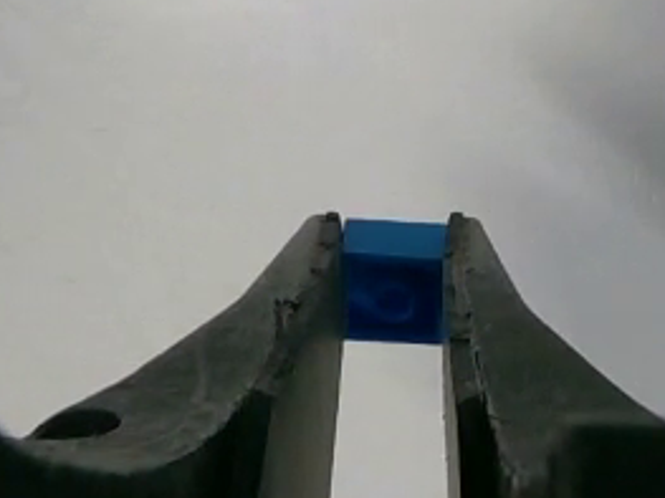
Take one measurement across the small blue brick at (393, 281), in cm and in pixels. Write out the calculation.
True size: about 1.1 cm
Endpoints: (345, 281), (443, 281)
Apparent size = 443 - 345 = 98 px
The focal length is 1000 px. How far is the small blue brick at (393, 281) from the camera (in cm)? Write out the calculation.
Distance from the camera = focal length * true size / apparent size = 1000 * 1.1 / 98 = 11.2 cm
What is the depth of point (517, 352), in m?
0.092
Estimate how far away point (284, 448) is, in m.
0.066
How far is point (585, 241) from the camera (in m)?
0.224
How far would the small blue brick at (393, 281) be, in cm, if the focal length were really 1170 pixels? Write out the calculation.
Distance from the camera = focal length * true size / apparent size = 1170 * 1.1 / 98 = 13.1 cm
